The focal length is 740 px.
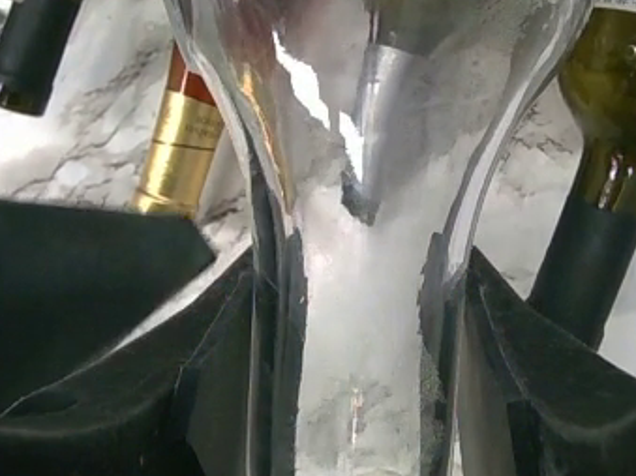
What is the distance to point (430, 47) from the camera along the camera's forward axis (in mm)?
107

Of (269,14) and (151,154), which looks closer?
(269,14)

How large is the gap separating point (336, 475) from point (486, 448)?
3.4cm

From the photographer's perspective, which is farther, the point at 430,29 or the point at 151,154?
the point at 151,154

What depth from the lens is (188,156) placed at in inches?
12.78

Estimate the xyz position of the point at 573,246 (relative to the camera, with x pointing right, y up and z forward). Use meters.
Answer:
(0.087, -0.003, 0.246)

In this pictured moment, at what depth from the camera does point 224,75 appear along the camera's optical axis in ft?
0.374

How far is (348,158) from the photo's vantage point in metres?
0.110

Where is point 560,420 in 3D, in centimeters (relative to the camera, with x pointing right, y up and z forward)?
(2.0, -1.5, 6.1)

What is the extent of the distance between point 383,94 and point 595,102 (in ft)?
0.501

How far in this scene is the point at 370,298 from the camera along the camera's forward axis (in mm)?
113

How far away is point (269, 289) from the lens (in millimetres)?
121

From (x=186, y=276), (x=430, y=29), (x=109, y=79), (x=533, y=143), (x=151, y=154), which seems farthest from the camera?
(x=109, y=79)

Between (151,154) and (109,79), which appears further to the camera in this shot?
(109,79)

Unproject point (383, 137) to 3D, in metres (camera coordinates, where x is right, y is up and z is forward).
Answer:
(0.010, 0.015, 0.109)

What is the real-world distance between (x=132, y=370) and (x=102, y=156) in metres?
0.328

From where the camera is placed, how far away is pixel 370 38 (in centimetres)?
10.7

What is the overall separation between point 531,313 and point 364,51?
0.045 meters

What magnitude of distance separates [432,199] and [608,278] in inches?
6.00

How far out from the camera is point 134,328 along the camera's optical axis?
0.577 ft

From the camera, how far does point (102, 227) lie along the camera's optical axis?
17.5 centimetres

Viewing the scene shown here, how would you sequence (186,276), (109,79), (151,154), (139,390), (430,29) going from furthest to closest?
(109,79)
(151,154)
(186,276)
(430,29)
(139,390)

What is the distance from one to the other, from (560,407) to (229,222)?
11.96 inches
